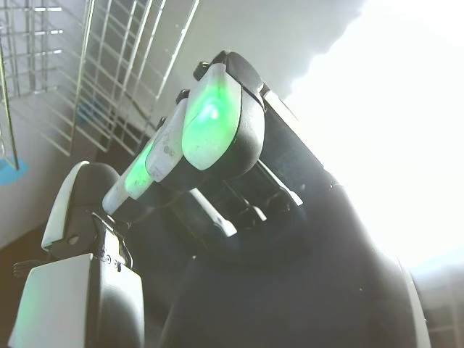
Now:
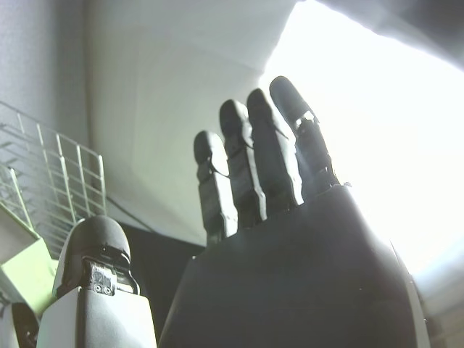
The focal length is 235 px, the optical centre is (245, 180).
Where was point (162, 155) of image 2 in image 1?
[209, 54]
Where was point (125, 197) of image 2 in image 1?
[145, 93]
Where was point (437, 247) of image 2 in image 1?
[431, 244]
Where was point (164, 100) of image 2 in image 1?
out of view
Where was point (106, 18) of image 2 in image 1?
out of view
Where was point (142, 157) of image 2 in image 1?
[185, 49]
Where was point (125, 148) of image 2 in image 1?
[170, 30]
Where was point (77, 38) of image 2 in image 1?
out of view
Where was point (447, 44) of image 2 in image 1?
out of view
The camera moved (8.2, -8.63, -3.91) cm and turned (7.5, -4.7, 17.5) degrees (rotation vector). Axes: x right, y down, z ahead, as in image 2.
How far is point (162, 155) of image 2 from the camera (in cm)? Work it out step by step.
In image 1: (209, 54)
Lens distortion: small
With the camera's turn undone = (209, 54) rotated by (-7.5, 4.7, -17.5) degrees = (201, 105)
Parallax in y = 105 - 155 = -50 px
Pixels from centre = 105 - 180 = -75 px
Depth = (focal length * move down - pixels from centre * move ahead) / parallax = (235 * (-8.63) - (-75) * (-3.91)) / (-50) = (-2028.05 - 293.25) / (-50) = -2321.3 / (-50) = 46.4 cm
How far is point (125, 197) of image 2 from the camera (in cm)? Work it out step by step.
In image 1: (145, 93)
Lens distortion: small
With the camera's turn undone = (145, 93) rotated by (-7.5, 4.7, -17.5) degrees = (154, 157)
Parallax in y = 157 - 197 = -40 px
Pixels from centre = 157 - 180 = -23 px
Depth = (focal length * move down - pixels from centre * move ahead) / parallax = (235 * (-8.63) - (-23) * (-3.91)) / (-40) = (-2028.05 - 89.93) / (-40) = -2117.98 / (-40) = 52.9 cm
